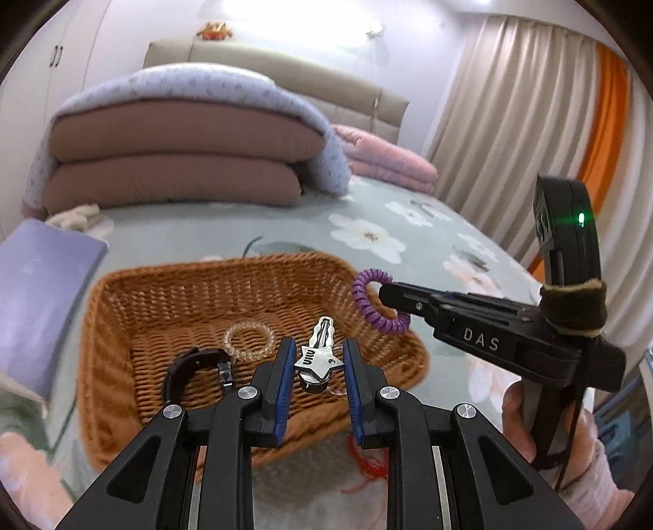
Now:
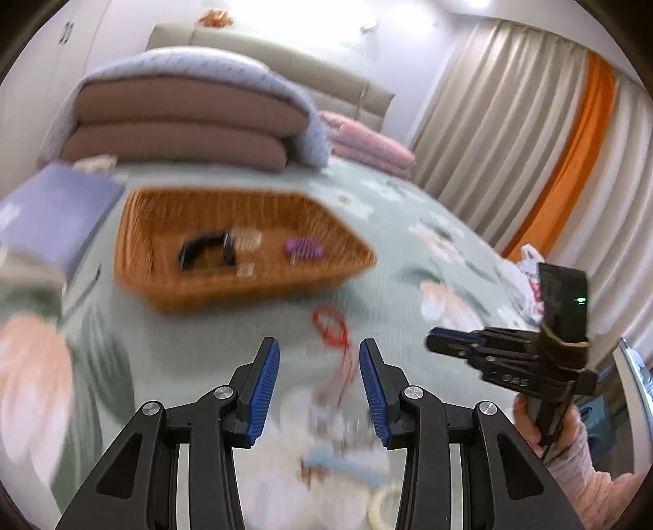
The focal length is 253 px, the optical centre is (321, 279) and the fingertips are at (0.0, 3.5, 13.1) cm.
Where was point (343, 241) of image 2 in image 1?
[382, 328]
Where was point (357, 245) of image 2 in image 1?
[401, 339]
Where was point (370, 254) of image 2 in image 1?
[421, 355]
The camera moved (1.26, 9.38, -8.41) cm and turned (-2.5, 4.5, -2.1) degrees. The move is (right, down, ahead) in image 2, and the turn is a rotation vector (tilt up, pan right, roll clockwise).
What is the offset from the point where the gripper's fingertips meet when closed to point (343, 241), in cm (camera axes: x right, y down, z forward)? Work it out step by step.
Match in image 1: (382, 328)
Lens distortion: small
With the camera's turn undone = (382, 328) rotated by (2.5, -4.5, 2.1) degrees = (359, 318)
Disparity in y = 318 - 241 = 77 px
Pixels from centre = 318 - 279 = 39 px
Depth = (focal length × move down - pixels from centre × move ahead) / disparity = (253 × 9.38 - 39 × (-8.41)) / 77 = (2373.14 - (-327.99)) / 77 = 2701.13 / 77 = 35.1 cm
Right of the camera ≈ 3.2 cm
Down from the camera ≈ -5.3 cm
From the fingertips = (right, down, depth) - fingertips = (3.2, -5.3, 35.1) - (0.0, 3.5, 13.1) = (3.2, -8.8, 22.0) cm
Between the fingers? no
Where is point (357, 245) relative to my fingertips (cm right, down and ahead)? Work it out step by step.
Match in image 1: (401, 339)
Lens distortion: small
With the camera's turn undone = (401, 339) rotated by (2.5, -4.5, 2.1) degrees = (377, 329)
Disparity in y = 329 - 245 = 84 px
Pixels from centre = 329 - 279 = 50 px
Depth = (focal length × move down - pixels from centre × move ahead) / disparity = (253 × 9.38 - 50 × (-8.41)) / 84 = (2373.14 - (-420.5)) / 84 = 2793.64 / 84 = 33.3 cm
Right of the camera = (x - centre x) × depth / focal length = (357 - 321) × 33.3 / 253 = 4.7 cm
Down from the camera = (y - centre y) × depth / focal length = (245 - 279) × 33.3 / 253 = -4.5 cm
From the fingertips = (right, down, depth) - fingertips = (4.7, -4.5, 33.3) - (0.0, 3.5, 13.1) = (4.7, -8.0, 20.2) cm
Between the fingers? no
